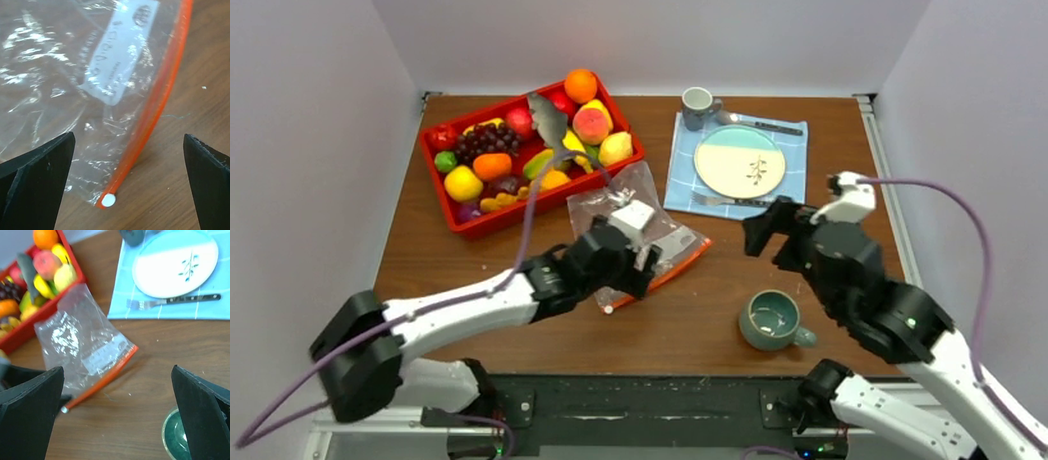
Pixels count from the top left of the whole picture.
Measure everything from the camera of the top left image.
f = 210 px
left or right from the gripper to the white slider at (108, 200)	Left
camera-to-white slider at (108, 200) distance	234 mm
